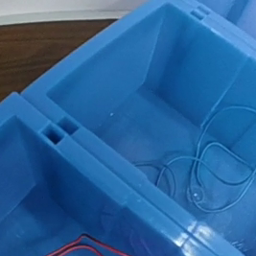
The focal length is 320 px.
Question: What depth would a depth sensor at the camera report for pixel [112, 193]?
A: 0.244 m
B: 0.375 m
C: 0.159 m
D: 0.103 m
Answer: C: 0.159 m

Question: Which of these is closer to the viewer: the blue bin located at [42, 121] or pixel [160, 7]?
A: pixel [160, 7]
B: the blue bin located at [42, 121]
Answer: B: the blue bin located at [42, 121]

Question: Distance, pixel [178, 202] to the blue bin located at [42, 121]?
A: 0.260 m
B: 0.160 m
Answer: B: 0.160 m

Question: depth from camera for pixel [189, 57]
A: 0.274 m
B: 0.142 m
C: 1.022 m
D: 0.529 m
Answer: A: 0.274 m

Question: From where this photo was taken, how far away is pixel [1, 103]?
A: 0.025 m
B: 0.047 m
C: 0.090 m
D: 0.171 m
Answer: D: 0.171 m

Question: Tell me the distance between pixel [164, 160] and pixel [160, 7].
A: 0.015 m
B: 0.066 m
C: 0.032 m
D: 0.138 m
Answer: D: 0.138 m

